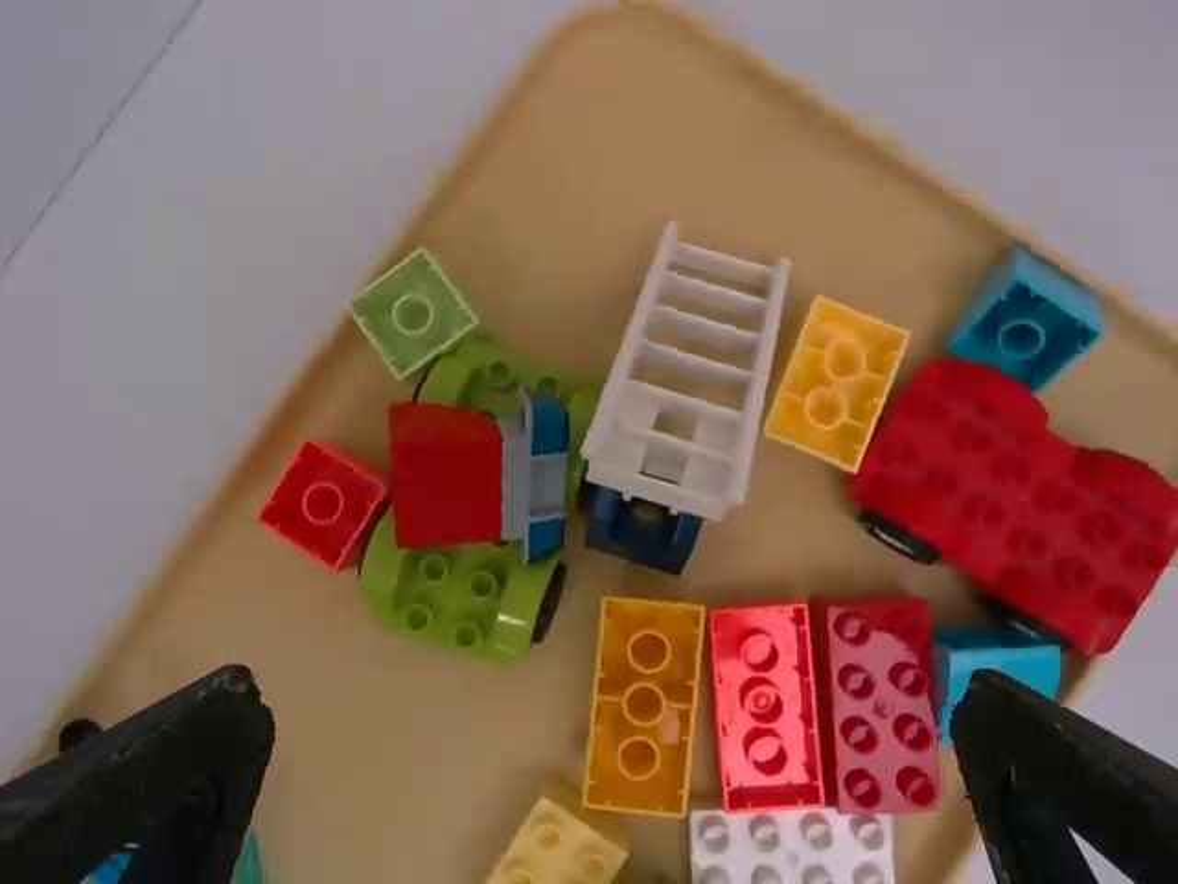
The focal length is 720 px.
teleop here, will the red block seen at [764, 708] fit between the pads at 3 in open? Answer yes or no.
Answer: yes
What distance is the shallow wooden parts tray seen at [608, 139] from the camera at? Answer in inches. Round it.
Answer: ~10 in
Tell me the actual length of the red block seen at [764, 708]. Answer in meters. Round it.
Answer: ~0.06 m
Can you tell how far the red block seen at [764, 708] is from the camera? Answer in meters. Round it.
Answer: ~0.23 m
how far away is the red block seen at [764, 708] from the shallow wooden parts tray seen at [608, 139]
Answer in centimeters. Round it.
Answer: ~20 cm
